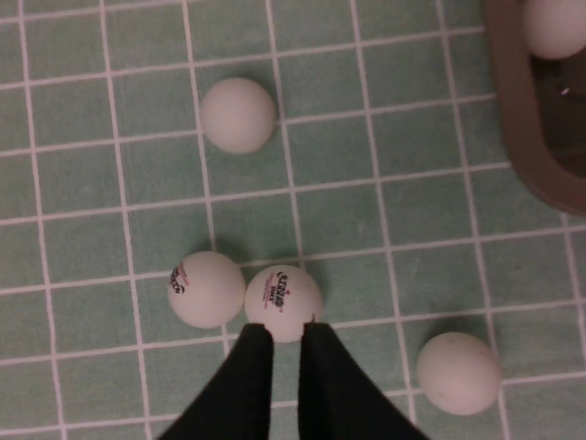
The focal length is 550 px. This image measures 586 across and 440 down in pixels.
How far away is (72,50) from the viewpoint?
1.125 feet

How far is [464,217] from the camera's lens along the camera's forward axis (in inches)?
12.65

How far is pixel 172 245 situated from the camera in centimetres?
32.0

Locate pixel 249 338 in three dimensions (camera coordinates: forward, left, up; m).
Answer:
(0.105, 0.008, -0.023)

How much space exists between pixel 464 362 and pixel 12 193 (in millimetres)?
271

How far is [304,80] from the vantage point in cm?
33.9

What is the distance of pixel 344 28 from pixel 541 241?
0.565 ft

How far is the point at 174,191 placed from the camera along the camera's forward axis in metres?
0.33

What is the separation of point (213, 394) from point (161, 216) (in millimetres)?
248

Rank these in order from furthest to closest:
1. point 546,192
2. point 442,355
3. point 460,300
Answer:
point 460,300 → point 442,355 → point 546,192

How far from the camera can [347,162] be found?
32.8 cm

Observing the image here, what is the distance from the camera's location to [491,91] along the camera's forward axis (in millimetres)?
334

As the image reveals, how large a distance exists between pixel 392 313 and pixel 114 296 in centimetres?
16.0

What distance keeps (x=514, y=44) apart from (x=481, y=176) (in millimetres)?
94

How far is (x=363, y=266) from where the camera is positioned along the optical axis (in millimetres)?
318

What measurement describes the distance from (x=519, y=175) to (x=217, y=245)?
166mm

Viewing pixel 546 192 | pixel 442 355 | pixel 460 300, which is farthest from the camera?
pixel 460 300

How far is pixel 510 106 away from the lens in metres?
0.24

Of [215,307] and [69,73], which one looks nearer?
[215,307]

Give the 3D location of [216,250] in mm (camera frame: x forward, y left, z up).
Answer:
(319, 45, -18)

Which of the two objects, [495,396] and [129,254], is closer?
[495,396]

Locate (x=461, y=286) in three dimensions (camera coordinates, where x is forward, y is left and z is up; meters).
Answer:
(0.315, -0.095, -0.038)
